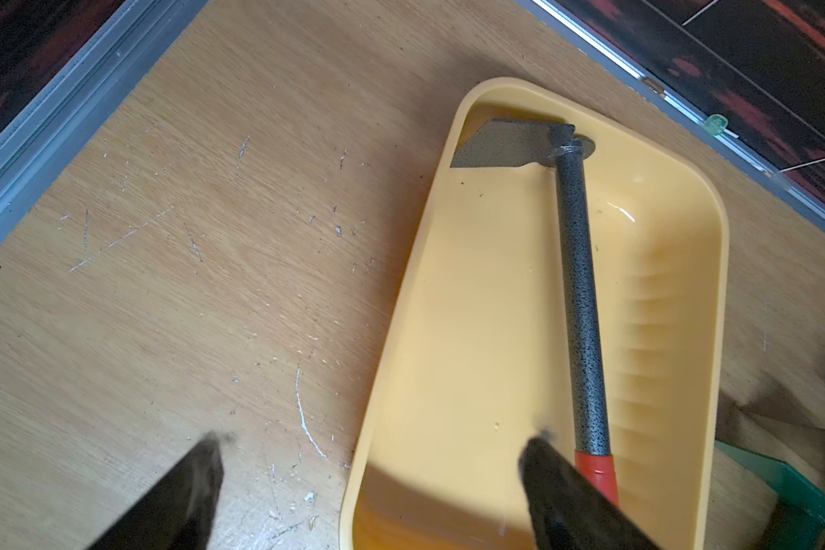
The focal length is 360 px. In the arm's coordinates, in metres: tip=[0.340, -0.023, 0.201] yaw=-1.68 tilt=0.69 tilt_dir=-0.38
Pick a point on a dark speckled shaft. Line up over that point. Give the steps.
Dark speckled shaft: at (571, 195)
Where the gripper would land: (309, 372)
Error right in the image ≈ 0.209 m
Error up in the image ≈ 0.134 m
Image right, in the arm's axes = (cos(yaw), sin(yaw)) = (cos(-1.68), sin(-1.68)) = (-0.109, -0.994)
Image up, in the arm's axes = (-sin(yaw), cos(yaw)) = (0.994, -0.109)
Move = error right · image right + error up · image up = 0.209 · (-0.109, -0.994) + 0.134 · (0.994, -0.109) = (0.110, -0.222) m
Goal = tip + move = (0.340, -0.023) + (0.110, -0.222) = (0.450, -0.245) m
Distance to move = √(0.110² + (-0.222)²) = 0.248 m
Already lined up (within 0.02 m)? 0.248 ≥ 0.02, so no
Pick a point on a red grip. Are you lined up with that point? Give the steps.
Red grip: at (596, 468)
Where the gripper would land: (309, 372)
Error right in the image ≈ 0.201 m
Error up in the image ≈ -0.060 m
Image right, in the arm's axes = (cos(yaw), sin(yaw)) = (cos(-1.68), sin(-1.68)) = (-0.109, -0.994)
Image up, in the arm's axes = (-sin(yaw), cos(yaw)) = (0.994, -0.109)
Move = error right · image right + error up · image up = 0.201 · (-0.109, -0.994) + (-0.060) · (0.994, -0.109) = (-0.082, -0.193) m
Goal = tip + move = (0.340, -0.023) + (-0.082, -0.193) = (0.258, -0.216) m
Distance to move = √((-0.082)² + (-0.193)²) = 0.210 m
Lined up (within 0.02 m)? 0.210 ≥ 0.02, so no
